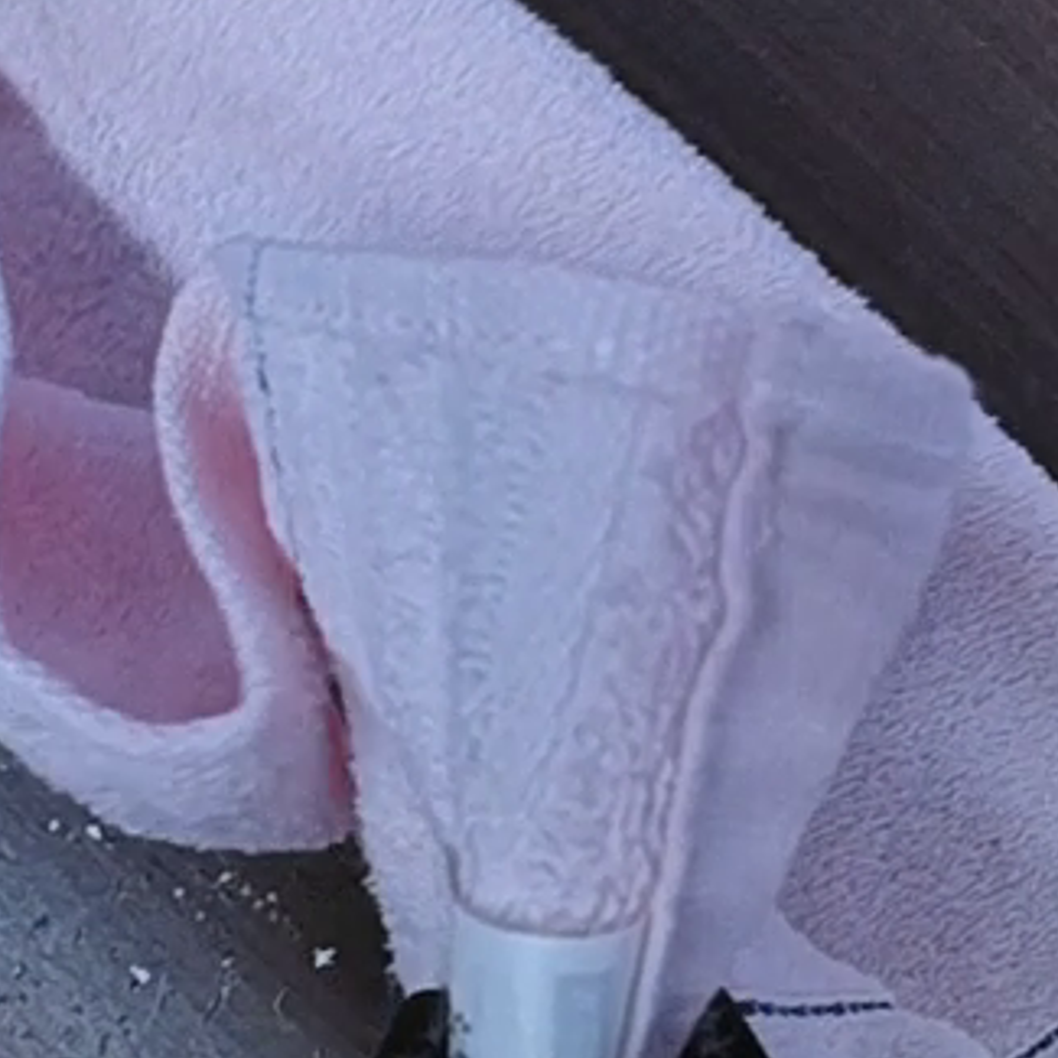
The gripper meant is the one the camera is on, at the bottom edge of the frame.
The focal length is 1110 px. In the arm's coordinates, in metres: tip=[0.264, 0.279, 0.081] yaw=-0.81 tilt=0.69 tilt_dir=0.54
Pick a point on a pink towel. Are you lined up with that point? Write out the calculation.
Pink towel: at (216, 499)
Spot straight below the gripper: (571, 1037)
Error right in the picture ≈ -0.037 m
Error up in the picture ≈ 0.057 m
Picture right, in the arm's axes = (cos(yaw), sin(yaw)) = (cos(-0.81), sin(-0.81)) = (0.689, -0.724)
Picture up, in the arm's axes = (-sin(yaw), cos(yaw)) = (0.724, 0.689)
Move = error right × picture right + error up × picture up = -0.037 × (0.689, -0.724) + 0.057 × (0.724, 0.689) = (0.016, 0.066) m
New position = tip + move = (0.264, 0.279) + (0.016, 0.066) = (0.280, 0.345) m
Distance to move = √(0.016² + 0.066²) = 0.068 m
Lined up (within 0.02 m)? 0.068 ≥ 0.02, so no
